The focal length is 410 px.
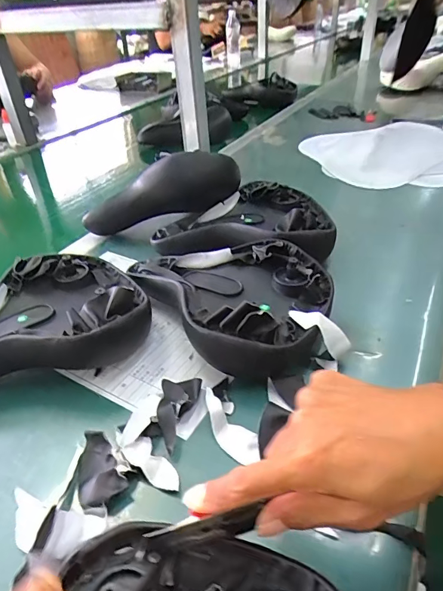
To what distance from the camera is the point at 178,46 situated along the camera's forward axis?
75.9cm

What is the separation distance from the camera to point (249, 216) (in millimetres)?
600

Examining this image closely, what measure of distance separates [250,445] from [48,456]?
0.171 metres

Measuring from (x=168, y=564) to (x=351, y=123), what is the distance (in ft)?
4.027

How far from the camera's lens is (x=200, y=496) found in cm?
23.7

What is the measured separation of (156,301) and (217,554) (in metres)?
0.313

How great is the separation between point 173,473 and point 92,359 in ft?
0.456

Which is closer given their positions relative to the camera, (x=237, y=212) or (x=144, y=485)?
(x=144, y=485)

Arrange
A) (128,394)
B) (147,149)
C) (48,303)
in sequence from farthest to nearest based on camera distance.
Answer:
1. (147,149)
2. (48,303)
3. (128,394)

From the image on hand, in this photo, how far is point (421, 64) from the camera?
4.911 feet

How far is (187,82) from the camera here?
78.5cm

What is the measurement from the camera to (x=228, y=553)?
248 mm

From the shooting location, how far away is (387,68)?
4.412 feet

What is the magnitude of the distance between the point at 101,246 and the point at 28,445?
0.356 m

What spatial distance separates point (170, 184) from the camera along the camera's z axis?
1.977 ft

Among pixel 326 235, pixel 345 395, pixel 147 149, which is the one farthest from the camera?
pixel 147 149

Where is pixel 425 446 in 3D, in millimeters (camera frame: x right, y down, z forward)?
(97, 72, 198)

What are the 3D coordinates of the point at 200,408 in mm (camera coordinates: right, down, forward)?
(-19, 103, 378)

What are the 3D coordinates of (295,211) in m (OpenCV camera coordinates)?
(0.095, -0.107, 0.528)

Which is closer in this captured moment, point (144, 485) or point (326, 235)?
point (144, 485)

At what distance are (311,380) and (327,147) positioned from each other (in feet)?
2.888

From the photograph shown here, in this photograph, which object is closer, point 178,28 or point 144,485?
point 144,485

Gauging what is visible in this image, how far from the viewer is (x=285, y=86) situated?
134.2 cm
